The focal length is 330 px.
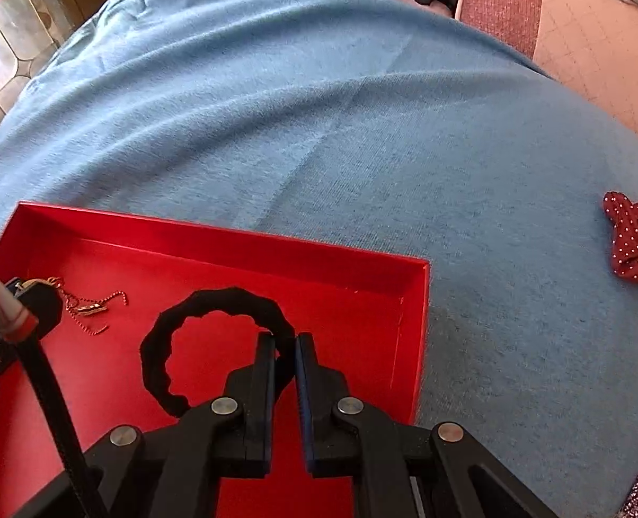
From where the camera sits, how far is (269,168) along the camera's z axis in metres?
0.186

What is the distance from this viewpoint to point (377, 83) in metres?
0.218

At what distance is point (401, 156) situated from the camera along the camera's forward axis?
19.2 centimetres

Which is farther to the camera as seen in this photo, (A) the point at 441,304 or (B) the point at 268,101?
(B) the point at 268,101

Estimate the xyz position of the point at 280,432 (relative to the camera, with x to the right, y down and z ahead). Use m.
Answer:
(-0.014, 0.072, 0.120)

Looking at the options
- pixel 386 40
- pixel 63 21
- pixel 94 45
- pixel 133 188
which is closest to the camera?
pixel 133 188

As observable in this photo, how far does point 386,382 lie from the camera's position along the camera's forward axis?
13.0 cm

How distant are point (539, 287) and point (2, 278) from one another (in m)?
0.318

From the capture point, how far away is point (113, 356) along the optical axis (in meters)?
0.131

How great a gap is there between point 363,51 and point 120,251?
0.258 m

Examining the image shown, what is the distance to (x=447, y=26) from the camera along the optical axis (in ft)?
0.895

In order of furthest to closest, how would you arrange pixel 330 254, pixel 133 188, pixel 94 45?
1. pixel 94 45
2. pixel 133 188
3. pixel 330 254

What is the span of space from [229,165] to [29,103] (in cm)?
32.9

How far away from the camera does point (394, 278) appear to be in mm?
134

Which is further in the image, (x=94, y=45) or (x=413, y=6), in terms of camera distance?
(x=94, y=45)

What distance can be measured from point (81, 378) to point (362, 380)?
0.453ft

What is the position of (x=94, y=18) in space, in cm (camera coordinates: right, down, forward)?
(-35.7, -40.7, 32.7)

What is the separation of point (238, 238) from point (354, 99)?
14.6cm

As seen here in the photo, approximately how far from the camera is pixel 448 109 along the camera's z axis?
21.6 cm

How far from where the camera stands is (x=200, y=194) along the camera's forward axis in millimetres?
178

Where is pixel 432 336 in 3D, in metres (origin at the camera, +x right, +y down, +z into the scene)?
(0.054, 0.036, 0.144)

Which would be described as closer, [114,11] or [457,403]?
[457,403]

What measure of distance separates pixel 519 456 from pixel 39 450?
0.248m
